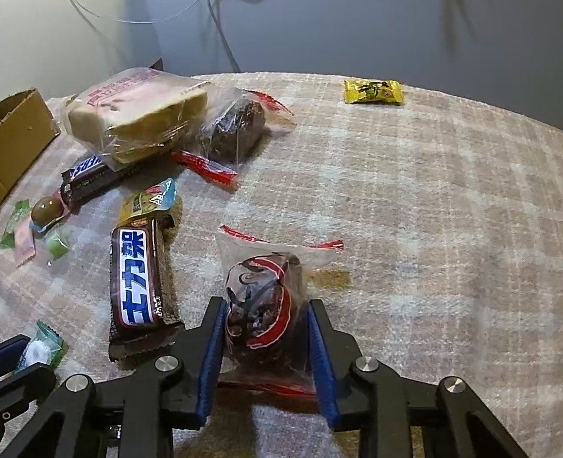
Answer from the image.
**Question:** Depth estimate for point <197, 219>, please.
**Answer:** 16.5 cm

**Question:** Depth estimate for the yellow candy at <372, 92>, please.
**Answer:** 21.2 cm

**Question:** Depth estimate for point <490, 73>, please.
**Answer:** 46.4 cm

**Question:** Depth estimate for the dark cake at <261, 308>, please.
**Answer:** 9.5 cm

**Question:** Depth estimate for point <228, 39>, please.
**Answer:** 59.4 cm

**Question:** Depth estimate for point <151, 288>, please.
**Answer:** 12.1 cm

